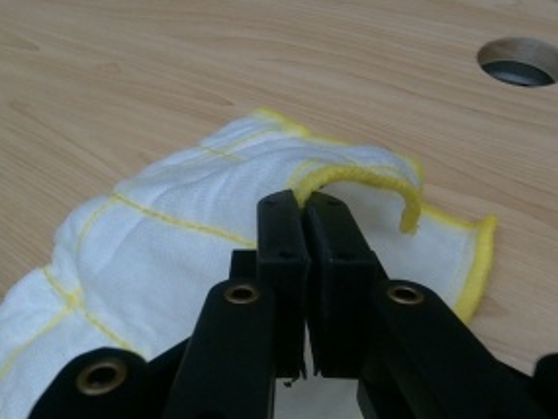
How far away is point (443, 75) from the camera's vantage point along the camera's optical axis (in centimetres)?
25.8

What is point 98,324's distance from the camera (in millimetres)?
137

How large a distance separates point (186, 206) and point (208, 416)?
0.297ft

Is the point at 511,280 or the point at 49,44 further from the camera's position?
the point at 49,44

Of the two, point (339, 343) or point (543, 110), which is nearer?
point (339, 343)

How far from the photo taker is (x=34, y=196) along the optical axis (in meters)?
0.223

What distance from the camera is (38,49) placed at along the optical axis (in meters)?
0.315

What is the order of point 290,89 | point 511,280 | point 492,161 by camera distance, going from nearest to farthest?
1. point 511,280
2. point 492,161
3. point 290,89

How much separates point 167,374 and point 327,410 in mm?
69

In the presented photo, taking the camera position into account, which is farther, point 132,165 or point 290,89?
point 290,89

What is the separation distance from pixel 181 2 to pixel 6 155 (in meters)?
0.185

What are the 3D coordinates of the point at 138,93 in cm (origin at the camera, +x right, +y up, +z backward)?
(-9.2, 7.6, -27.1)

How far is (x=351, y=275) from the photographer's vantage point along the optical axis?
0.074 meters

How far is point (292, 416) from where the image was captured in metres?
0.114

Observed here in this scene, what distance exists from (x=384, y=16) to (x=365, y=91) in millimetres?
84

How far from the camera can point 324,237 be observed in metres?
0.083

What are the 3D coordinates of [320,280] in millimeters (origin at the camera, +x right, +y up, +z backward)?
(7, -13, -77)

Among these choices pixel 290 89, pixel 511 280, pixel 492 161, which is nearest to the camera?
pixel 511 280

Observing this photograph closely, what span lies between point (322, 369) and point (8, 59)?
0.347m

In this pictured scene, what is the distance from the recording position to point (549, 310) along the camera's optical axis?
16.7 cm

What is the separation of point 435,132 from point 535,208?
0.061 metres

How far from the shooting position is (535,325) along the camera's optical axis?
6.44 inches

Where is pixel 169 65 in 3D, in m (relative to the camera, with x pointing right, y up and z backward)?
(-0.075, 0.099, -0.287)
